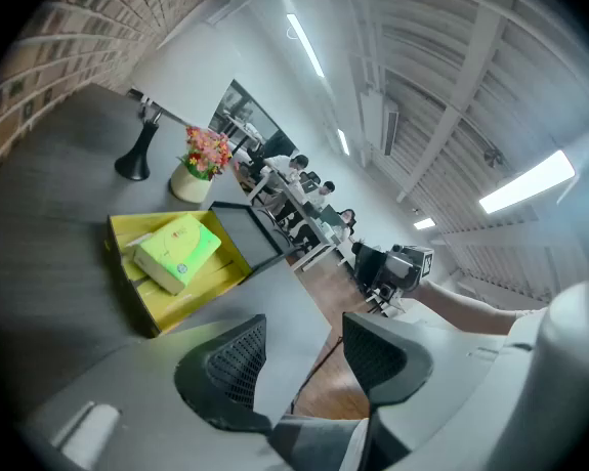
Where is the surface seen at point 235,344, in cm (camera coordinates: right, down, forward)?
(-3.2, 5.8, 7.1)

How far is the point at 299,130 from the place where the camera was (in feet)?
12.533

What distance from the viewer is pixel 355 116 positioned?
8.142 ft

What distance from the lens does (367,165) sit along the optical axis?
4054mm

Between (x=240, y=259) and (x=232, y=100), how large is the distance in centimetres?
379.3

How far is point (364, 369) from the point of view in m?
0.074

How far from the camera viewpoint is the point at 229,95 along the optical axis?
94.07 inches

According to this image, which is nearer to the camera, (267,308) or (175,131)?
(267,308)

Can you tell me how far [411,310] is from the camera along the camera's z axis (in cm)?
301.5

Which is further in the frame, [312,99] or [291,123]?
[291,123]

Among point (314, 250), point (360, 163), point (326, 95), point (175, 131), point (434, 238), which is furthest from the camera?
point (360, 163)

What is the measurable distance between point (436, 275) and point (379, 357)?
4923 mm

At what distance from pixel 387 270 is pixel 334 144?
490.0 cm

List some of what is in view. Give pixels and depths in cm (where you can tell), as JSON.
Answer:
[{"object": "open yellow box", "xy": [151, 310]}, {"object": "green tissue pack", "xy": [178, 253], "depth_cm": 21.2}]

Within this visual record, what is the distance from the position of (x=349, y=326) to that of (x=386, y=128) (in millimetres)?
2959

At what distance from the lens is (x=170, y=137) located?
48.4cm

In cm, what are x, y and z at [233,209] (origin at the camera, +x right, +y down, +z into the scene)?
(-18.0, -7.6, 43.3)

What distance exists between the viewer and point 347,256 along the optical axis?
398.6cm
